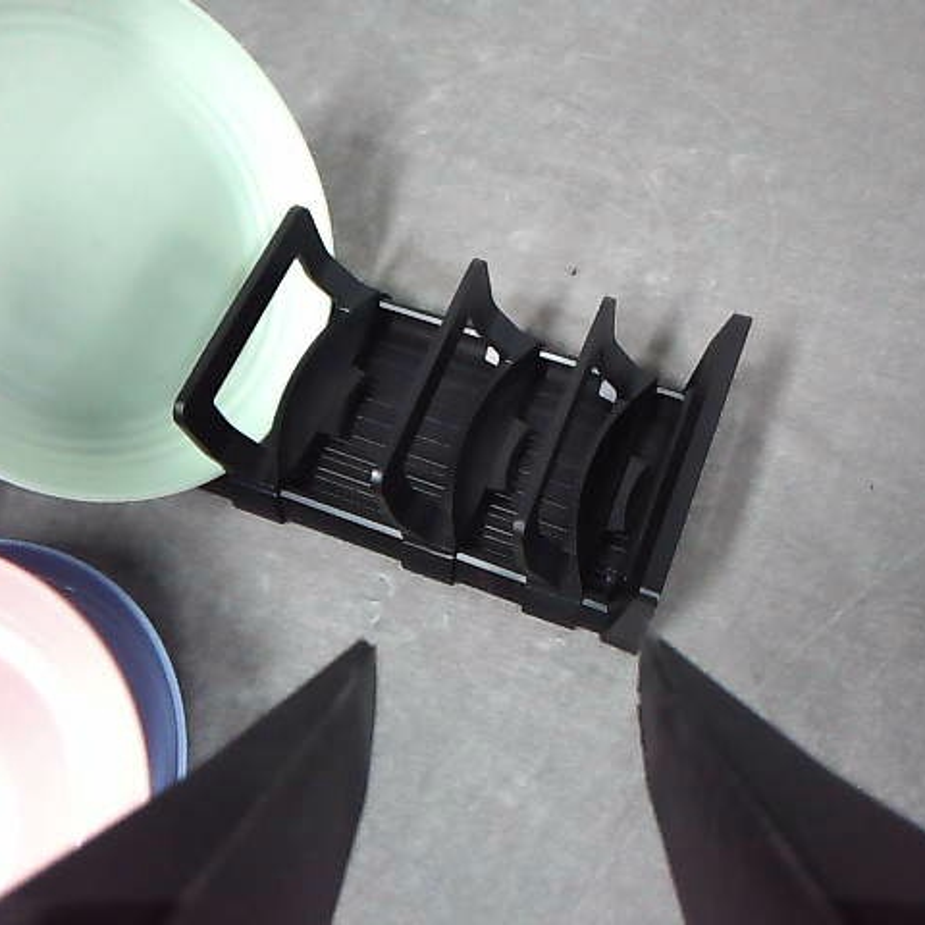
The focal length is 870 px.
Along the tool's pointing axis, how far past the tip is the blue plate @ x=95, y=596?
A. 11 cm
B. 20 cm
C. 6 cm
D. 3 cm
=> B. 20 cm
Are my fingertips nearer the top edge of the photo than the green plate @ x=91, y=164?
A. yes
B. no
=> B. no
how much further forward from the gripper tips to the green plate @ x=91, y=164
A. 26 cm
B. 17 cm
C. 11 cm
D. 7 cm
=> A. 26 cm
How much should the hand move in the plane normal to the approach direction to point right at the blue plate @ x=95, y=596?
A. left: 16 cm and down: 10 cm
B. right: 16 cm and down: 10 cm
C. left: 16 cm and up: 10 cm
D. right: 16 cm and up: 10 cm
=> A. left: 16 cm and down: 10 cm
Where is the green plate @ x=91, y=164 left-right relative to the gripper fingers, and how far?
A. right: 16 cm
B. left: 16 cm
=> B. left: 16 cm
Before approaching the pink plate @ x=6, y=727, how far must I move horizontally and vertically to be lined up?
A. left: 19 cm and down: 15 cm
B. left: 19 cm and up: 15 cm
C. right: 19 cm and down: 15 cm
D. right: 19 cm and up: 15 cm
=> A. left: 19 cm and down: 15 cm
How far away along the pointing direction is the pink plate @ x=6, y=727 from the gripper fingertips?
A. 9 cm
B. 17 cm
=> B. 17 cm
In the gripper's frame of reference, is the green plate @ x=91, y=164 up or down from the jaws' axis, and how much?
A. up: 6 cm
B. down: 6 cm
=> A. up: 6 cm
